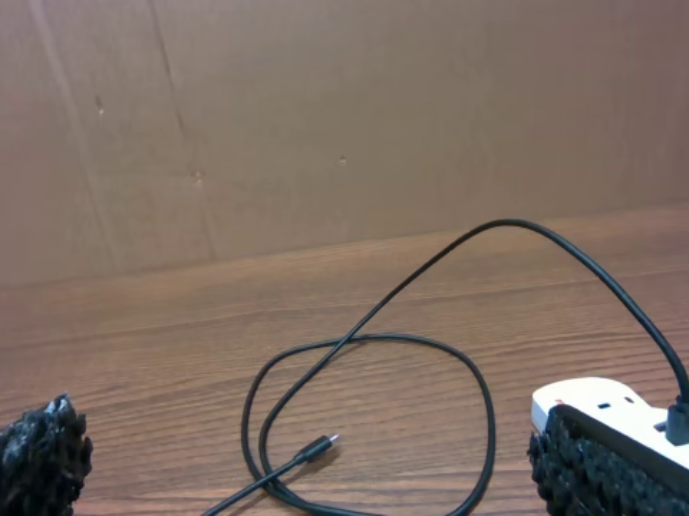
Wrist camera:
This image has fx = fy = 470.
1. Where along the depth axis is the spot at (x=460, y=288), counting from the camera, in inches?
19.7 in
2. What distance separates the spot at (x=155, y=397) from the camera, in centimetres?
39.6 cm
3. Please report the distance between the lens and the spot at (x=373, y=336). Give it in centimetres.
43.7 cm
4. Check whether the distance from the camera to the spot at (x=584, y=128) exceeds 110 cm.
No
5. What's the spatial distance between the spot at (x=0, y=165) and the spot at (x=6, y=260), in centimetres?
14.2 cm
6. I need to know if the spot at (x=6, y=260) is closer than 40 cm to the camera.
No
